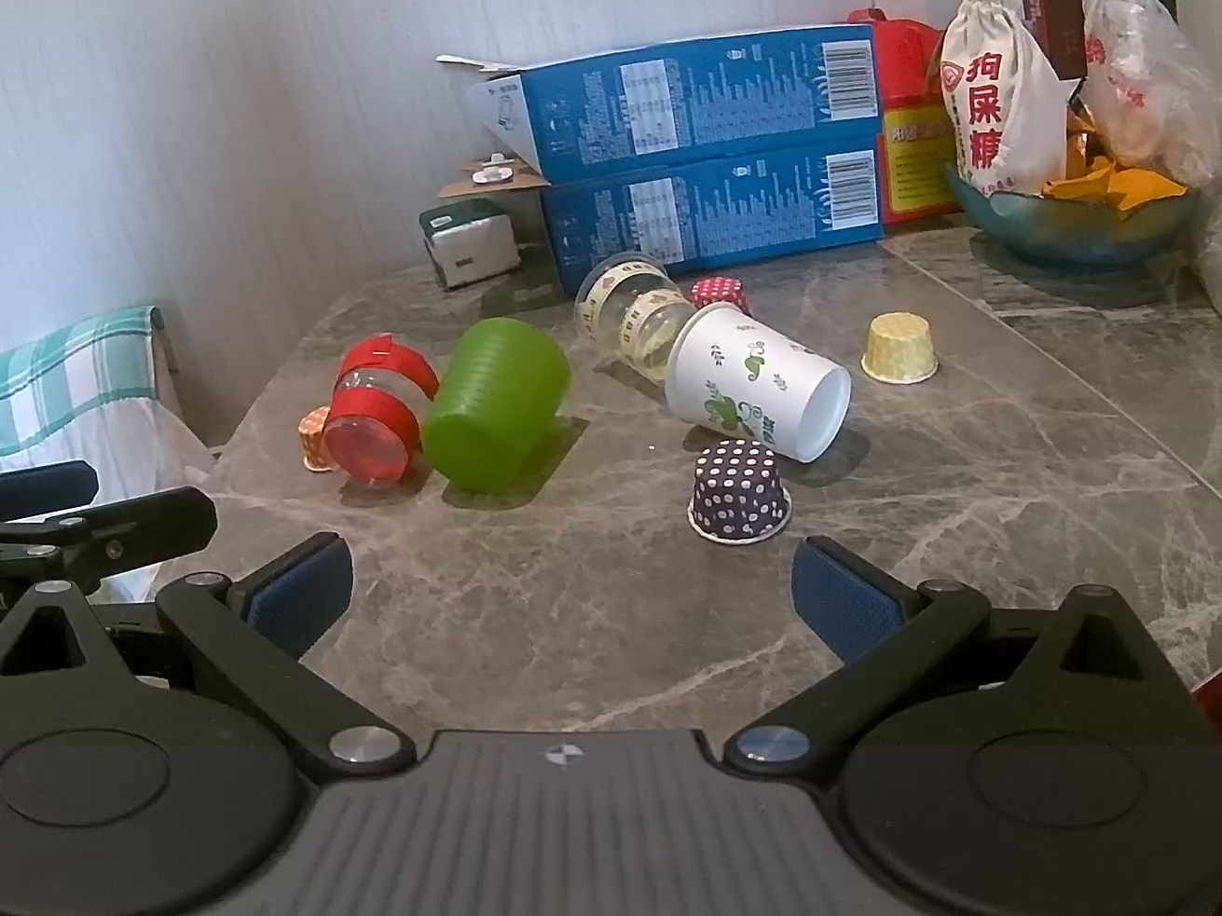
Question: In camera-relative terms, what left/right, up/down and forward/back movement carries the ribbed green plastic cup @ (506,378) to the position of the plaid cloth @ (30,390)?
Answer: Left by 73.7 cm, down by 2.2 cm, forward by 39.5 cm

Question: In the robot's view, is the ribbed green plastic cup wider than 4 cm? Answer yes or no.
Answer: Yes

